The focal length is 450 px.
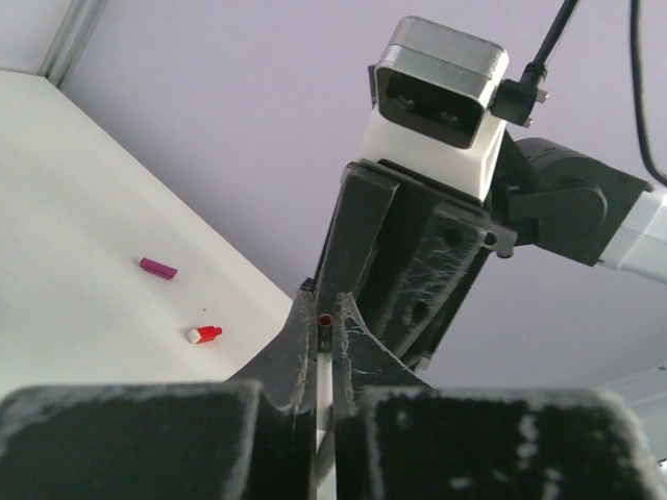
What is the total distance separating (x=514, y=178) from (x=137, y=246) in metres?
0.431

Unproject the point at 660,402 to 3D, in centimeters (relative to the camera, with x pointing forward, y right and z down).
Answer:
(33.8, 24.9, 11.7)

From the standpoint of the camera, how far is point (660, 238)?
10.49 inches

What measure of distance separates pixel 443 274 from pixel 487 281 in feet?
1.692

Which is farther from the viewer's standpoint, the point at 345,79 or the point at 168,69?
the point at 168,69

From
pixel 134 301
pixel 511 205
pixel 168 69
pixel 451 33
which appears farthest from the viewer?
pixel 168 69

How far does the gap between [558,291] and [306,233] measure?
38.1 centimetres

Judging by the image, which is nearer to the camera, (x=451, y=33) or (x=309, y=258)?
(x=451, y=33)

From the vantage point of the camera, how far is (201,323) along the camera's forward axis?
49.5 centimetres

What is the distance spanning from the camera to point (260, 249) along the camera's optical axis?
28.65 inches

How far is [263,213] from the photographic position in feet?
2.343

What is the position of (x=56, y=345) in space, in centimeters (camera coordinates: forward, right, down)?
(35.9, -22.4, 7.7)

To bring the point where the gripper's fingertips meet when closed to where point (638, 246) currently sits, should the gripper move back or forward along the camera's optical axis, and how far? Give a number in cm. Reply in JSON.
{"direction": "forward", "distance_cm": 11.9}

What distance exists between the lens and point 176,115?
71.0cm

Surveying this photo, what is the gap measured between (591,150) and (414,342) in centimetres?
52.3

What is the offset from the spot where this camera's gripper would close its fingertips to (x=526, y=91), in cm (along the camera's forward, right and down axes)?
(0.7, 6.9, -7.4)

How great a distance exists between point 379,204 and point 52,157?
1.718 ft

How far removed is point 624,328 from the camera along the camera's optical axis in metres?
0.635

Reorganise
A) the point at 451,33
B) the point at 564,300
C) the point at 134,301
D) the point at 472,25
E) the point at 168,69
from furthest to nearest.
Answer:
the point at 168,69
the point at 564,300
the point at 472,25
the point at 134,301
the point at 451,33

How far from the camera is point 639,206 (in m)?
0.258

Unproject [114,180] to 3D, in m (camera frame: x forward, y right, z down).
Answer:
(0.595, -0.293, -0.093)

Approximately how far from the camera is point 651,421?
33.4cm

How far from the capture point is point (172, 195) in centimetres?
67.1

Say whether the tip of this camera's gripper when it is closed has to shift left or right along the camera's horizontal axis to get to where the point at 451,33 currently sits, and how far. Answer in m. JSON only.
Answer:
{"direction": "right", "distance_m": 0.043}

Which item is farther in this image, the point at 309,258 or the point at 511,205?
the point at 309,258

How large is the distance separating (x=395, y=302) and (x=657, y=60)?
590mm

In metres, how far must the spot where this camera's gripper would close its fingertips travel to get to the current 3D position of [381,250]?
0.051
